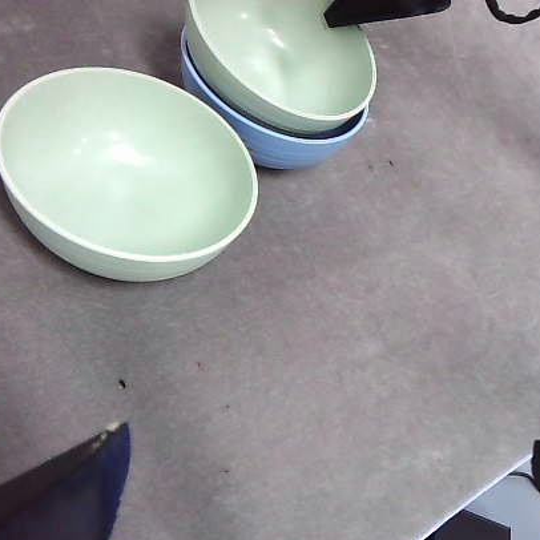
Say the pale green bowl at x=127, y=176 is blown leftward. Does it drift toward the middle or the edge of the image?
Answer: the edge
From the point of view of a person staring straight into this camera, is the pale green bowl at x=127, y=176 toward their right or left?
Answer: right
